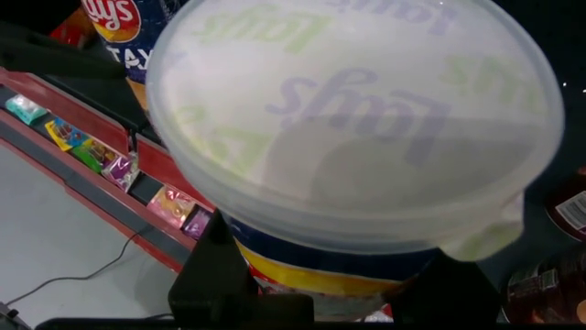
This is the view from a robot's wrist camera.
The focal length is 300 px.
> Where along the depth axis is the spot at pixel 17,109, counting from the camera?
87.7 centimetres.
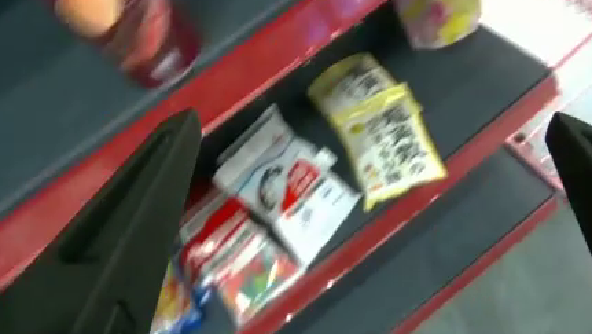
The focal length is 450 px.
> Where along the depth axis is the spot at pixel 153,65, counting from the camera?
34.1 centimetres.
